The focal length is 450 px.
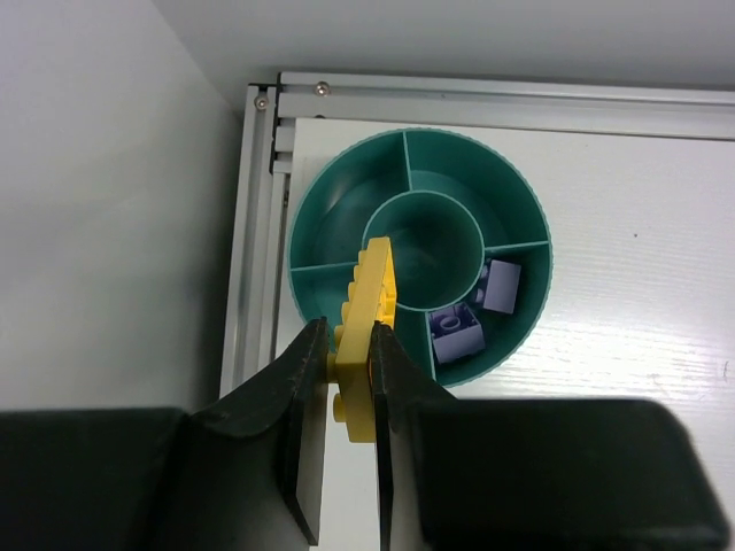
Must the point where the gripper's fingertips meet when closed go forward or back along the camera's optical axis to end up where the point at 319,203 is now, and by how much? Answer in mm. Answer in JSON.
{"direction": "forward", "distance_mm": 137}

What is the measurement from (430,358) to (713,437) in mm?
244

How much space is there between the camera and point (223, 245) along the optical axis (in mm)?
467

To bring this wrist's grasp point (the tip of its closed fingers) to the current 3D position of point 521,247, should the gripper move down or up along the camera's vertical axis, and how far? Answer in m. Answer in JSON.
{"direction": "up", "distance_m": 0.034}

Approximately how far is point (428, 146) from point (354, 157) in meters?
0.046

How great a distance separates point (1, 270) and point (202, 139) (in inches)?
9.63

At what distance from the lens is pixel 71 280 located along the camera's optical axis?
25.5cm

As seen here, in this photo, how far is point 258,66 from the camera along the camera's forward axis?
40.1 cm

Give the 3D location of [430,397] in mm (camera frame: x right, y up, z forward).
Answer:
(11, -23, 85)

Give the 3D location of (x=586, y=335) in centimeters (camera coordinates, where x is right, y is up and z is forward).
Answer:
(16.1, -4.5, 33.6)

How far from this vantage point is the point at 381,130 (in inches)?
14.06

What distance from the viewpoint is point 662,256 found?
0.340m

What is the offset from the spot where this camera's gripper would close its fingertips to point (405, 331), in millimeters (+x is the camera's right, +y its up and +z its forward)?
(26, -13, 111)

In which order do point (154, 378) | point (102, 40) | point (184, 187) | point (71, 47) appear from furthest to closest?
point (184, 187)
point (154, 378)
point (102, 40)
point (71, 47)

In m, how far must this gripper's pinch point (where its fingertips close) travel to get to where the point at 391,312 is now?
0.044

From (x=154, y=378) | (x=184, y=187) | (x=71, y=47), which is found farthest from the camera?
(x=184, y=187)

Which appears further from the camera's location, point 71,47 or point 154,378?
point 154,378

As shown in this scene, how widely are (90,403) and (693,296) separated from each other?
427 millimetres

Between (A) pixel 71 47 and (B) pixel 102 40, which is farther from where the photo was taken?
(B) pixel 102 40

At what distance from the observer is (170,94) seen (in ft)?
1.170

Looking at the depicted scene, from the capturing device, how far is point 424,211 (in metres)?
0.262

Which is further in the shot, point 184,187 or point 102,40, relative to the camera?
point 184,187

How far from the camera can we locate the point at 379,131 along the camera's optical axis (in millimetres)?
357

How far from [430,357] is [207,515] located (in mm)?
209

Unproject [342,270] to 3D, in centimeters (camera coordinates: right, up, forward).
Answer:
(-1.8, 0.3, 27.7)

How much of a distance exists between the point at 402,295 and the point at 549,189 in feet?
0.502

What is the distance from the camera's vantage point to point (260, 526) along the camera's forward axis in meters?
0.061
